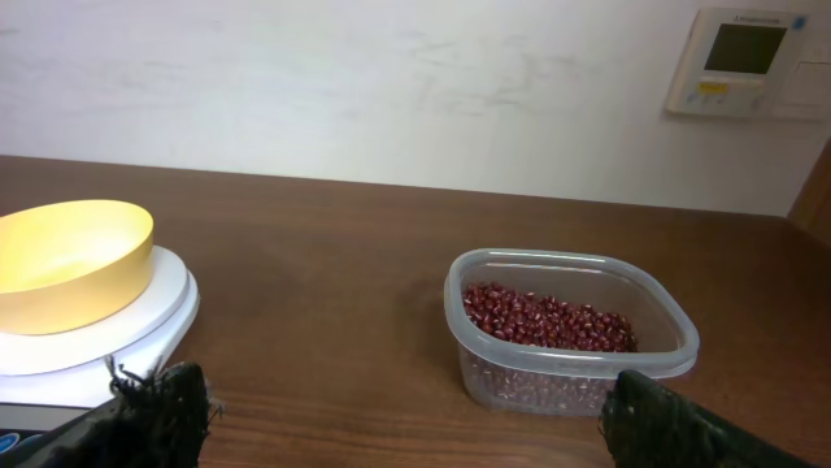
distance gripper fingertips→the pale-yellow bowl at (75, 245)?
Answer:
35.6 centimetres
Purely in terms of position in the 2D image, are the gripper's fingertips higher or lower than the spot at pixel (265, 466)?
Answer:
higher
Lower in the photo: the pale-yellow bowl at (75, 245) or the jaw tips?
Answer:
the jaw tips
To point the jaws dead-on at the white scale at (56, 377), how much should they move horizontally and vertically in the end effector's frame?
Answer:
22.5 centimetres to the left, 12.1 centimetres down
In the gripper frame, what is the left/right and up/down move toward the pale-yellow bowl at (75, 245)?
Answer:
26.8 centimetres to the left, 7.5 centimetres down
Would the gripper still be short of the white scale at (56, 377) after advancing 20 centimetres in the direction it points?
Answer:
no
